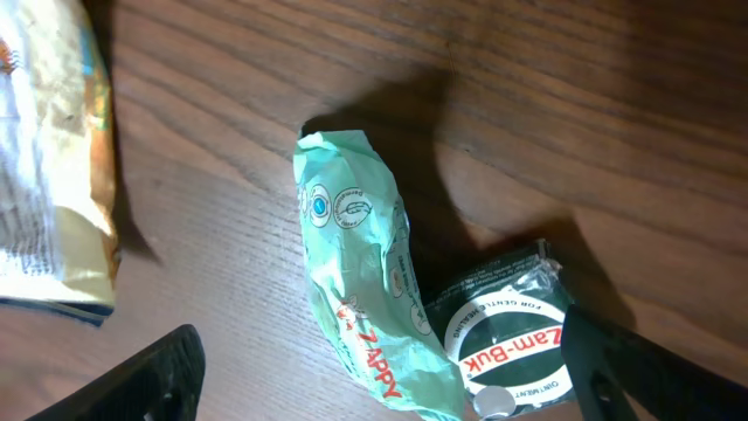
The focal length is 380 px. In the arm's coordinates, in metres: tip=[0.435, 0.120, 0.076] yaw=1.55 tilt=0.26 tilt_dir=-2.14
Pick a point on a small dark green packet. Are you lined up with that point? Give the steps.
Small dark green packet: pixel (497, 313)
Going straight down, the gripper lands at: (399, 268)
Gap right in the picture: about 0.038 m
Gap up in the picture: about -0.024 m
Picture right, in the arm's axes = (cos(yaw), sin(yaw)) = (cos(1.55), sin(1.55)) = (0.021, 1.000)
Picture up, in the arm's axes = (-sin(yaw), cos(yaw)) = (-1.000, 0.021)
Move = gap right * picture right + gap up * picture up = 0.038 * (0.021, 1.000) + (-0.024) * (-1.000, 0.021) = (0.025, 0.037) m
New position = tip + move = (0.435, 0.120) + (0.025, 0.037) = (0.460, 0.157) m
Distance to move = sqrt(0.025^2 + 0.037^2) = 0.045 m
Lined up (within 0.02 m)? 0.045 >= 0.02, so no
